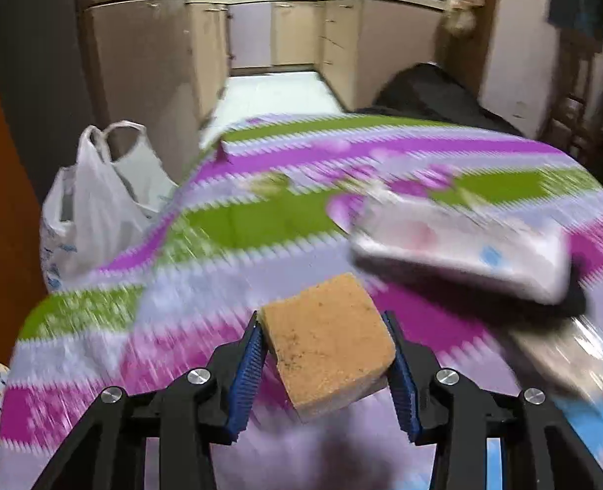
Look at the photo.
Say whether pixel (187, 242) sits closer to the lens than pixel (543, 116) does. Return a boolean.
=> True
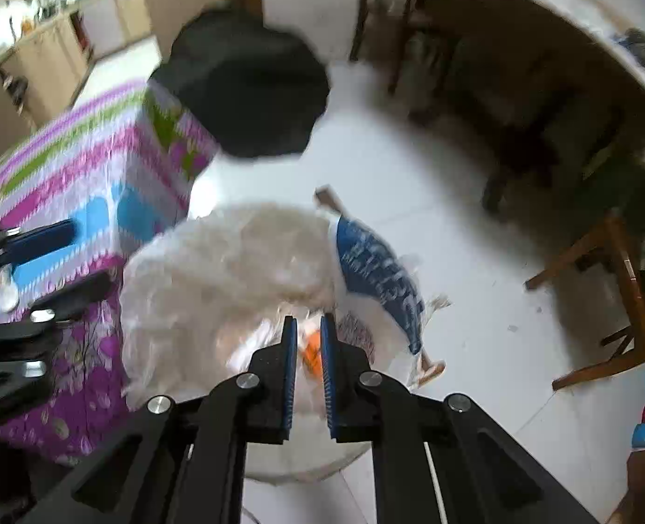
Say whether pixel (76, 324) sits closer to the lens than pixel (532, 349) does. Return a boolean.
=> True
